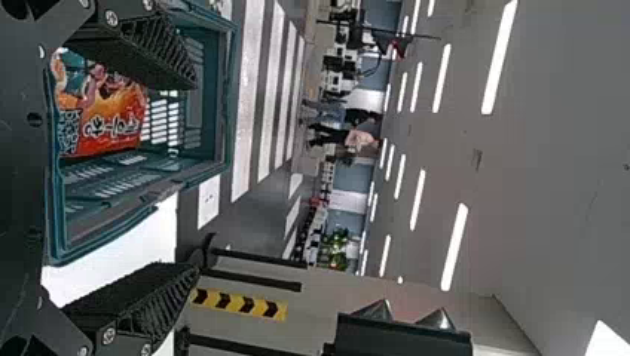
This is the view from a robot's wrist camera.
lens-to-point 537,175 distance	271 cm
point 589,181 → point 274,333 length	248 cm
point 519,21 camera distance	342 cm
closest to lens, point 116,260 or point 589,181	Point 116,260
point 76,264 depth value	43 cm
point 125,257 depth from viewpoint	53 cm
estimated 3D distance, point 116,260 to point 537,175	312 cm
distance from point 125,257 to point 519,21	423 cm
